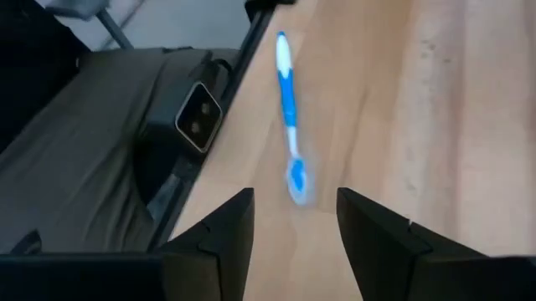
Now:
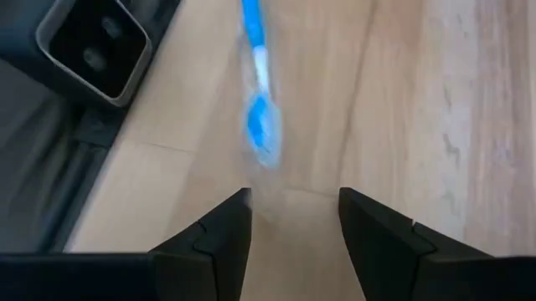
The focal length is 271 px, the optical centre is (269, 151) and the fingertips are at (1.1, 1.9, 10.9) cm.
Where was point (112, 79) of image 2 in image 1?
[202, 137]
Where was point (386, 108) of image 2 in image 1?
[371, 161]
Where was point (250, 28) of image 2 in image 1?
[287, 114]
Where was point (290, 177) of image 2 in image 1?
[310, 204]
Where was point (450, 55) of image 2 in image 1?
[413, 127]
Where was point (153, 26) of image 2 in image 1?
[223, 102]
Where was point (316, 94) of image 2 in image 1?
[326, 150]
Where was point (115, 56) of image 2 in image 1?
[204, 124]
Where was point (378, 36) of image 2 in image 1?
[367, 114]
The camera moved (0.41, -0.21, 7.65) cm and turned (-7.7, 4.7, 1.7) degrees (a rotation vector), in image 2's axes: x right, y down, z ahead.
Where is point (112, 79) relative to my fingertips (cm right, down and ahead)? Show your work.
Same point in image 1: (202, 137)
Lens distortion: small
With the camera's turn undone = (202, 137) rotated by (7.7, -4.7, -1.7) degrees = (176, 102)
Parallax in x = 176 - 112 = 64 px
Pixels from centre = 176 - 269 = -93 px
Depth = (focal length * move right - pixels from centre * move ahead) / parallax = (271 * 0.41 - (-93) * 7.65) / 64 = (111.11 - (-711.45)) / 64 = 822.56 / 64 = 12.9 cm
Right of the camera = (x - centre x) * depth / focal length = (112 - 269) * 12.9 / 271 = -7.5 cm
Down from the camera = (y - centre y) * depth / focal length = (79 - 151) * 12.9 / 271 = -3.4 cm
Offset = (right, down, depth) - fingertips = (-7.5, -3.4, 12.9) - (1.1, 1.9, 10.9) = (-8.6, -5.3, 2.0) cm
Between the fingers? no
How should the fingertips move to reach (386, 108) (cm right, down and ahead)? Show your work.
Same point in image 1: (371, 161)
Lens distortion: small
With the camera's turn undone = (371, 161) rotated by (7.7, -4.7, -1.7) degrees = (346, 122)
Parallax in x = 346 - 386 = -40 px
Pixels from centre = 346 - 269 = 77 px
Depth = (focal length * move right - pixels from centre * move ahead) / parallax = (271 * 0.41 - 77 * 7.65) / (-40) = (111.11 - 589.05) / (-40) = -477.94 / (-40) = 11.9 cm
Right of the camera = (x - centre x) * depth / focal length = (386 - 269) * 11.9 / 271 = 5.1 cm
Down from the camera = (y - centre y) * depth / focal length = (108 - 151) * 11.9 / 271 = -1.9 cm
Offset = (right, down, depth) - fingertips = (5.1, -1.9, 11.9) - (1.1, 1.9, 10.9) = (4.0, -3.8, 1.0) cm
Between the fingers? no
